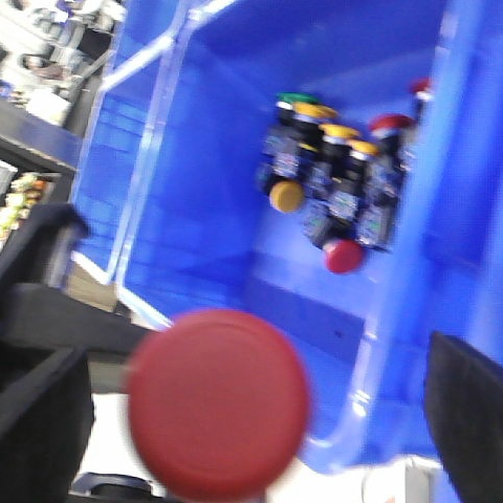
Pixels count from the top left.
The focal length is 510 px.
(1) How big is the sideways gap from the hand to the red button at (219, 390), and which way?
Solution: Left by 0.8 cm.
